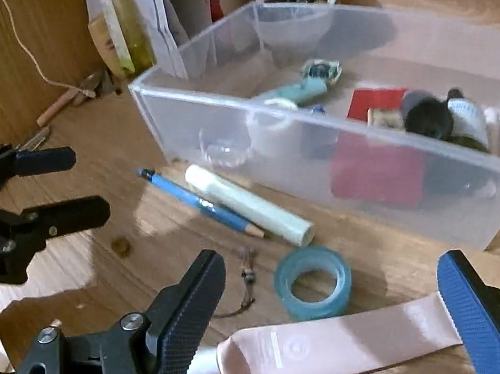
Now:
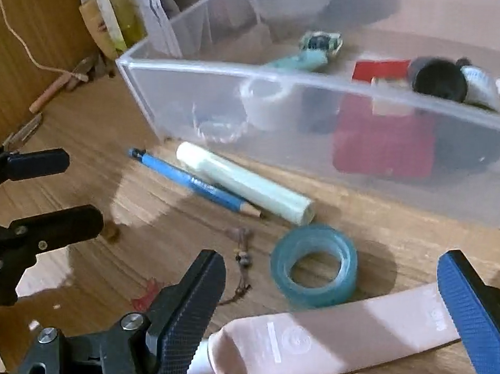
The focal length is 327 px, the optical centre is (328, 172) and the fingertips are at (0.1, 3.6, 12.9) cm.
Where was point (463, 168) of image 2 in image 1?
[451, 193]
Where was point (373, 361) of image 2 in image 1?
[366, 367]
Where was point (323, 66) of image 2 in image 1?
[323, 94]
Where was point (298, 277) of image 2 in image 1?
[298, 293]
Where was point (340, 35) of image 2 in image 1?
[339, 64]
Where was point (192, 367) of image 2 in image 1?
[197, 370]
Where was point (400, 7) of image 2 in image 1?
[397, 35]
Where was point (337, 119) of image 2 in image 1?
[335, 147]
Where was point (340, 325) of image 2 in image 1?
[336, 335]
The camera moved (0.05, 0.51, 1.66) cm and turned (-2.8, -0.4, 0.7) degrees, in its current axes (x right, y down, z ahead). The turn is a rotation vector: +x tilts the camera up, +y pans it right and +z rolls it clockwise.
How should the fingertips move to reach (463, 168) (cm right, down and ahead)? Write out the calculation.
In image 1: (451, 193)
Lens distortion: too large to triangulate
Depth ≈ 13.5 cm
Right of the camera ≈ 5.9 cm
Down from the camera ≈ -0.2 cm
Offset = (right, down, depth) - fingertips = (5.9, -0.2, 13.5) - (0.1, 3.6, 12.9) = (5.8, -3.8, 0.6) cm
Between the fingers? no
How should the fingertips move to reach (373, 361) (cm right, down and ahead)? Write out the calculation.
In image 1: (366, 367)
Lens distortion: too large to triangulate
Depth ≈ 11.8 cm
Right of the camera ≈ 1.8 cm
Down from the camera ≈ 7.8 cm
Offset = (right, down, depth) - fingertips = (1.8, 7.8, 11.8) - (0.1, 3.6, 12.9) = (1.7, 4.2, -1.1) cm
Between the fingers? no
